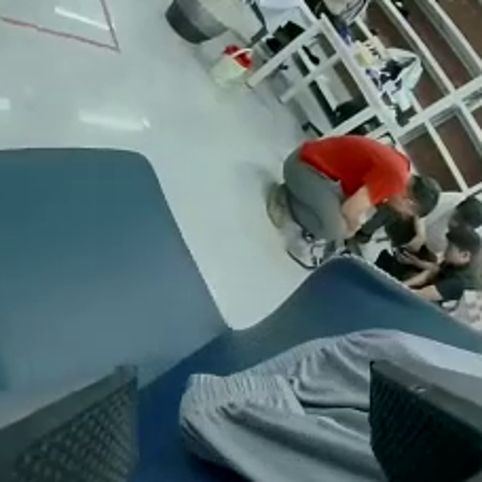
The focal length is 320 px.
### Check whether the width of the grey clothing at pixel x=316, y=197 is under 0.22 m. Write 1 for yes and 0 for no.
0

